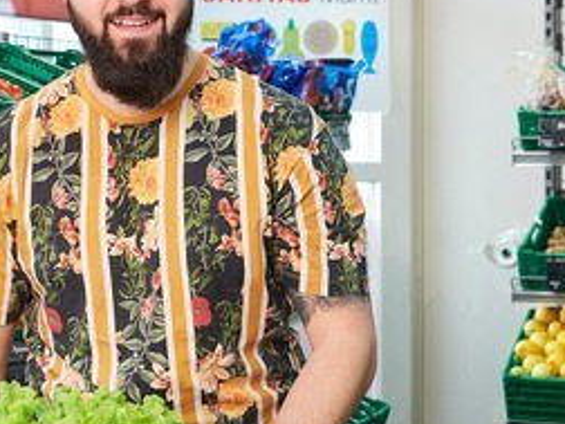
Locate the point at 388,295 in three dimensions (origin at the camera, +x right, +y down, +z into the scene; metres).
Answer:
(0.47, 0.37, 6.95)

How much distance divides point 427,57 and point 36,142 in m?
4.69

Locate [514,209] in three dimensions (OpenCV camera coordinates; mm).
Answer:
(1007, -8, 6888)

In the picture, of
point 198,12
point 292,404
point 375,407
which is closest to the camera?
point 292,404

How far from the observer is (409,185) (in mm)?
6915

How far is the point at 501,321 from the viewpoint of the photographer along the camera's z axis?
6.91 m

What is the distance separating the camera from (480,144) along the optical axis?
6947 mm

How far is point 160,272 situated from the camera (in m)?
2.42

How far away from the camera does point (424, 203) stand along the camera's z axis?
705 cm

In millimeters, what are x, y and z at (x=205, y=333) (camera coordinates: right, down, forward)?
(-120, 187, 2428)

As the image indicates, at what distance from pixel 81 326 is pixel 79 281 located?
71 mm

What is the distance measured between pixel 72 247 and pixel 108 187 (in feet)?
0.36

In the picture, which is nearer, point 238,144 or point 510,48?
point 238,144

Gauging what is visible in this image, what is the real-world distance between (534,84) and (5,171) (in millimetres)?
3560

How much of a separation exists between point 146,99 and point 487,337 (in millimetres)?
4731

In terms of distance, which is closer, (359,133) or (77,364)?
(77,364)

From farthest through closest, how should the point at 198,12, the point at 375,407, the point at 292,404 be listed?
the point at 198,12
the point at 375,407
the point at 292,404

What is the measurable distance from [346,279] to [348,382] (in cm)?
16

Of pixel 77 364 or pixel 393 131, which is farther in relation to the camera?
pixel 393 131

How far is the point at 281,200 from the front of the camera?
244cm

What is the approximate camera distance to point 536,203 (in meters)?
6.84

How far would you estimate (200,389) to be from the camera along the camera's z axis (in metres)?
2.44

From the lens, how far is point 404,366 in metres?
6.94
